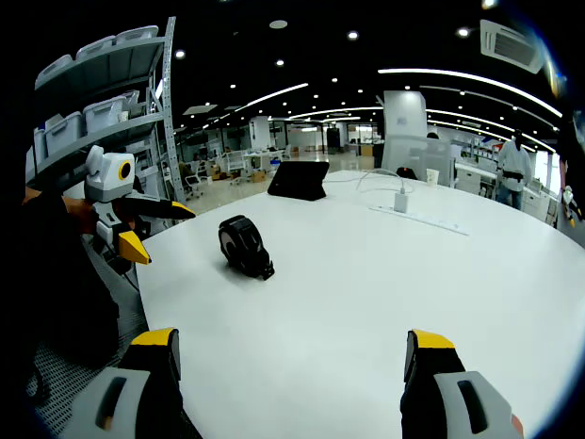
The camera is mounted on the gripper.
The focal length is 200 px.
Q: How far back from the lens is the spot at pixel [388, 141]?
A: Approx. 1148 mm.
Q: Is the distance from the camera to the spot at pixel [186, 188] greater than the distance to the spot at pixel [331, 320]? Reply YES or NO.
A: YES.
Q: Give me the range from the camera to the spot at pixel [383, 210].
A: Approx. 515 mm.
Q: Okay, the spot at pixel [397, 317] versus the spot at pixel [211, 375]: which one's closer to the camera?
A: The spot at pixel [211, 375].
Q: What's the depth to the spot at pixel [317, 243]?
A: Approx. 378 mm.
Q: Next, the distance between the spot at pixel [331, 320] and the spot at pixel [211, 375].
A: Approx. 148 mm.
